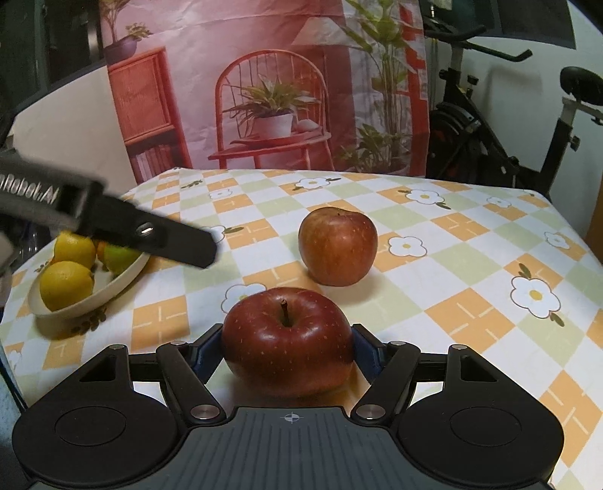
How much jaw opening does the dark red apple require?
2.3 in.

